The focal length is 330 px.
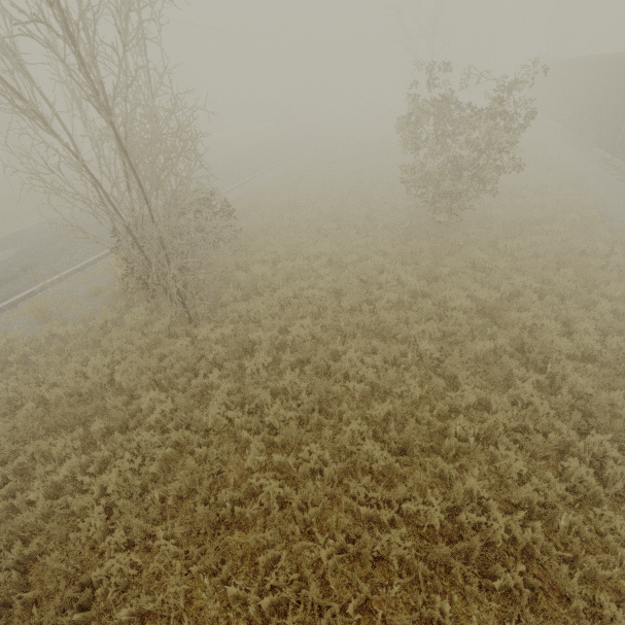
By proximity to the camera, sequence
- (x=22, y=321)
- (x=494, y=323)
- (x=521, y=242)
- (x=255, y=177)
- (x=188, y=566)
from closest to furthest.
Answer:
(x=188, y=566), (x=494, y=323), (x=22, y=321), (x=521, y=242), (x=255, y=177)

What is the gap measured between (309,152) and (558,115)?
19.1m

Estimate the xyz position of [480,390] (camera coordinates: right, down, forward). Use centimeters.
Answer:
(341, 158, 675)

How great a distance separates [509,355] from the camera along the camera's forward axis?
7.75 meters

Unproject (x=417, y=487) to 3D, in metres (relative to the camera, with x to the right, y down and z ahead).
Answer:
(1.75, 2.91, 5.56)

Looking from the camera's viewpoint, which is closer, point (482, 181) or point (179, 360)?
point (179, 360)

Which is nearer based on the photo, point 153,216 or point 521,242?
point 153,216

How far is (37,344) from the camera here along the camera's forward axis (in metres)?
8.68

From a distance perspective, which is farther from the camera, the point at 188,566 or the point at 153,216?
the point at 153,216

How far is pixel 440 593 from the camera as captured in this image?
4.45m

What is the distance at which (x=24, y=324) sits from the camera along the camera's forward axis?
389 inches

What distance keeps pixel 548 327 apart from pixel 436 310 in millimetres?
2571

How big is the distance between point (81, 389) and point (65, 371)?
130 centimetres

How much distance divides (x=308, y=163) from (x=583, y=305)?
68.7 ft

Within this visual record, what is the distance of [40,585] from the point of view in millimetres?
4790

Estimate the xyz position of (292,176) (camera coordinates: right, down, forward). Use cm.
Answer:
(-127, -880, 2111)

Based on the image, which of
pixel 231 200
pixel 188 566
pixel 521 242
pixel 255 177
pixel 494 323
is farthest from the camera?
pixel 255 177

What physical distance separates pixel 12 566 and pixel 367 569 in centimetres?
511

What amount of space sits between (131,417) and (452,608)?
6413 mm

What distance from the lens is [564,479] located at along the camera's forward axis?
215 inches

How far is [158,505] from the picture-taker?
5489 millimetres

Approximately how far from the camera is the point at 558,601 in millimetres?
4310
